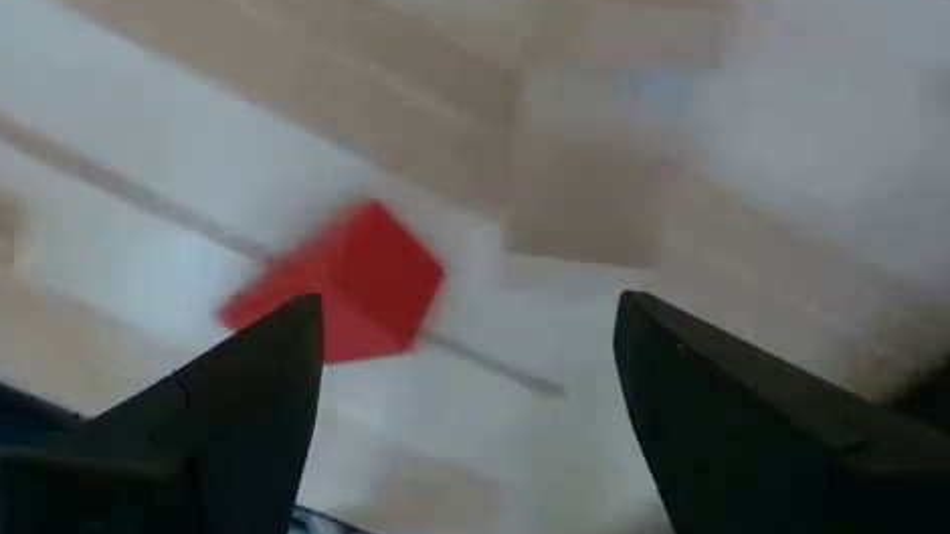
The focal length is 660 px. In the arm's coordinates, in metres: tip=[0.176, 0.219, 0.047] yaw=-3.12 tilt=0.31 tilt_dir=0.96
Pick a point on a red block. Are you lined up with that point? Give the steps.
Red block: pixel (344, 282)
Going straight down, the gripper lands at: (500, 149)
Error right in the picture: about -0.033 m
Error up in the picture: about -0.026 m
Picture right, in the arm's axes = (cos(yaw), sin(yaw)) = (cos(-3.12), sin(-3.12)) = (-1.000, -0.022)
Picture up, in the arm's axes = (-sin(yaw), cos(yaw)) = (0.022, -1.000)
Move = error right * picture right + error up * picture up = -0.033 * (-1.000, -0.022) + (-0.026) * (0.022, -1.000) = (0.032, 0.027) m
Goal = tip + move = (0.176, 0.219) + (0.032, 0.027) = (0.208, 0.246) m
Length of the move = sqrt(0.032^2 + 0.027^2) = 0.042 m
Lined up (within 0.02 m)? 0.042 >= 0.02, so no
